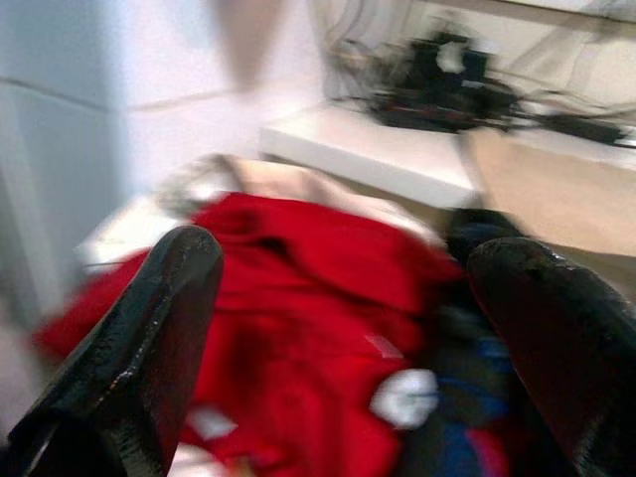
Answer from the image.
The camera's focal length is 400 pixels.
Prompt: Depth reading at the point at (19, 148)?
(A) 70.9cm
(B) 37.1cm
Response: B

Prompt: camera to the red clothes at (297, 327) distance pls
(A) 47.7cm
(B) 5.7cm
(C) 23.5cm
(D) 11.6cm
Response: C

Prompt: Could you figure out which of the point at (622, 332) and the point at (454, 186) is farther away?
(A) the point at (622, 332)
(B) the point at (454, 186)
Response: B

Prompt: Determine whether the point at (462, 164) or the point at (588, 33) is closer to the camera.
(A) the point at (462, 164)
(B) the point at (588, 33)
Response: A

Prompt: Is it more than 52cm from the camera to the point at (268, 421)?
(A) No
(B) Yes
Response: A

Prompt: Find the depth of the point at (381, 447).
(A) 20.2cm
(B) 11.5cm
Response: A

